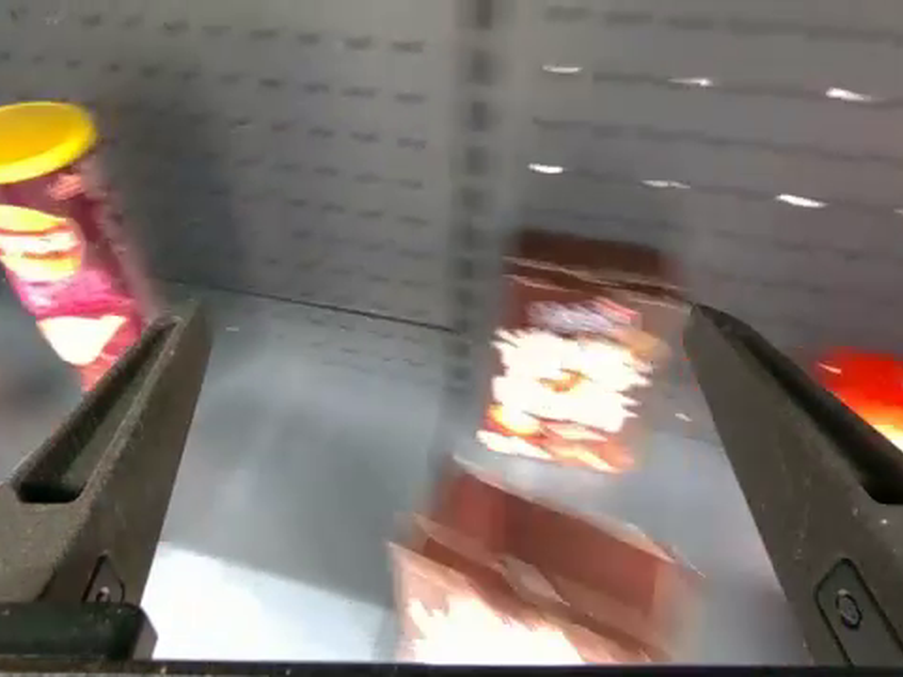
Measured across, the brown biscuit box at pixel 586,345 comes to 92 millimeters.
